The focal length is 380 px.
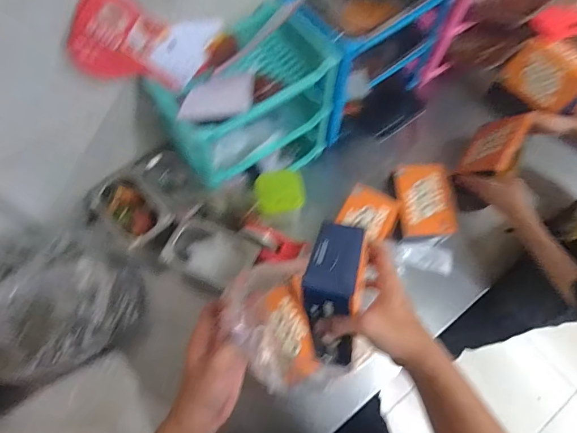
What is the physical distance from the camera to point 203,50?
26.91 inches

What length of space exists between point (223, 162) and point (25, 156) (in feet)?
1.132

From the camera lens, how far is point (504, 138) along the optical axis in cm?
82.9

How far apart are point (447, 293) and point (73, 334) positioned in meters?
0.731

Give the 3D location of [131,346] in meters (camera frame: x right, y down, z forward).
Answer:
(-0.339, 0.279, 0.810)

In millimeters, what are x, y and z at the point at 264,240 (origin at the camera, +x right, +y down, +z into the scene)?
(-49, 48, 769)

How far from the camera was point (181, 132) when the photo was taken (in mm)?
640

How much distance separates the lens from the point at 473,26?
3.145ft

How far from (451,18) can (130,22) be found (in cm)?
67.6

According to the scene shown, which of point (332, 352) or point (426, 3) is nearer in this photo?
point (332, 352)

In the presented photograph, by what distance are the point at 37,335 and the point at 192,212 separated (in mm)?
341

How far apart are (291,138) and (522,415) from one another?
145.8 centimetres

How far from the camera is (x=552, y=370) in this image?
1.441 meters

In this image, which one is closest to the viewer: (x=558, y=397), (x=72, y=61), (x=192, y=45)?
(x=72, y=61)

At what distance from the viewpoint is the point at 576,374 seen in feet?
4.634

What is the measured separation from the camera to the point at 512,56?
0.969 meters

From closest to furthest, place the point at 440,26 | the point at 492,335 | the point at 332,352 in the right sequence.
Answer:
the point at 332,352 < the point at 440,26 < the point at 492,335

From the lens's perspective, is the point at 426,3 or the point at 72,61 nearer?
the point at 72,61

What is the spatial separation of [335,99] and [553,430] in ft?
4.981

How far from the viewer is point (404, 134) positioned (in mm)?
987

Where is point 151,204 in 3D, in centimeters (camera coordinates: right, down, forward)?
(-30.1, -2.7, 82.6)

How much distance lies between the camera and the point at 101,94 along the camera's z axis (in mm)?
672

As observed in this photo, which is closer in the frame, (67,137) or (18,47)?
(18,47)
